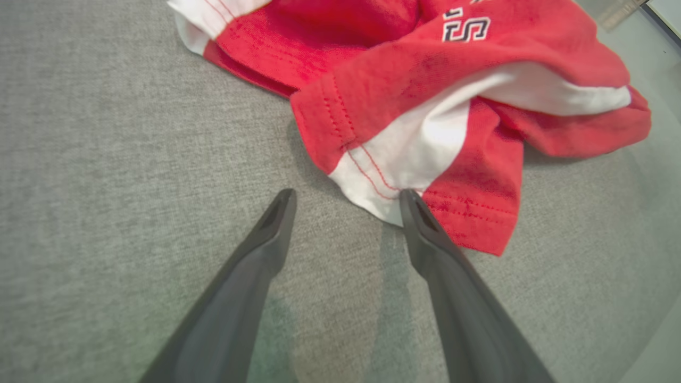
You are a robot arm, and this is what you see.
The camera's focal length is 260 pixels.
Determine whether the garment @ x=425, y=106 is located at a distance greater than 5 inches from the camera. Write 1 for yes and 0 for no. 0
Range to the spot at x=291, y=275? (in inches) 3.6
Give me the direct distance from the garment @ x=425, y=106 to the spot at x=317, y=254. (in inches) 2.6
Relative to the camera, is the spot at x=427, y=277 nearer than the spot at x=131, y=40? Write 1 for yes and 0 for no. 1
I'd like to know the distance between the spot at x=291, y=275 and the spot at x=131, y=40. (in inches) 4.5
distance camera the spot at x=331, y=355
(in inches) 3.5
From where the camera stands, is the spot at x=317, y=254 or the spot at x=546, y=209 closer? spot at x=317, y=254
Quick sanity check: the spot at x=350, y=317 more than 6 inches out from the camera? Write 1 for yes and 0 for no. 0
